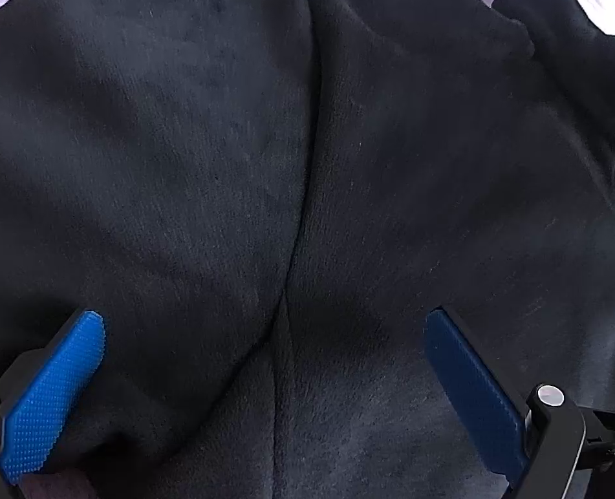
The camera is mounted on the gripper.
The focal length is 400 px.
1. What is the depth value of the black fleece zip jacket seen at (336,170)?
14.1 centimetres
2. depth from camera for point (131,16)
13.3 centimetres
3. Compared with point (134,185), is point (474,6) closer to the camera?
No
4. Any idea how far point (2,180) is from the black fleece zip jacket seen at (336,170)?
12.0 centimetres
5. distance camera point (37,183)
10.6 centimetres
